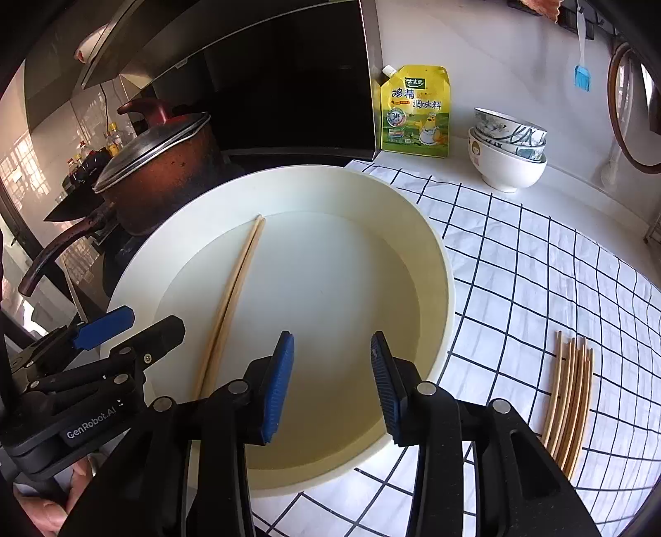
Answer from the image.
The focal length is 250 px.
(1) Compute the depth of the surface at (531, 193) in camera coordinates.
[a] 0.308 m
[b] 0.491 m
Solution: a
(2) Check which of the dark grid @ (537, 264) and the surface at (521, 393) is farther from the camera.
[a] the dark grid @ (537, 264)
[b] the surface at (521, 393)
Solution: a
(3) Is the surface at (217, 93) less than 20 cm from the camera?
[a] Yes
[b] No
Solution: b
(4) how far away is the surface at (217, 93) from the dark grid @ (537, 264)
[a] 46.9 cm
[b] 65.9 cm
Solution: b
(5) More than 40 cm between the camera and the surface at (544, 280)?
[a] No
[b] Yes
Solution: a
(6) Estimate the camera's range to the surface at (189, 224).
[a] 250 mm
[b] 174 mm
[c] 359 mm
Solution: a
